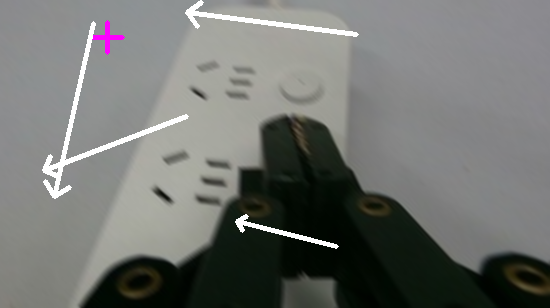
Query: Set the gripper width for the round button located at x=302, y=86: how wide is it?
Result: Approximately 14 mm
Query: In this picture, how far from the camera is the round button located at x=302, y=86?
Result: Approximately 134 mm
